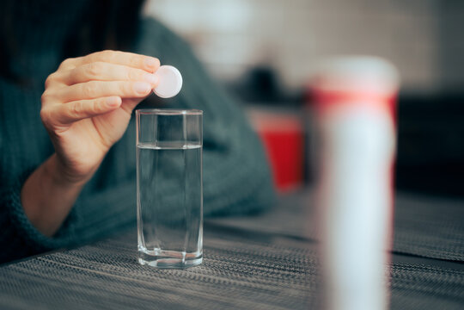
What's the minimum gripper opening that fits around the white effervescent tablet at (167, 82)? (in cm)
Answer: About 2.5 centimetres.
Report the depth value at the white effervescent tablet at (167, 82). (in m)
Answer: About 0.570 metres.
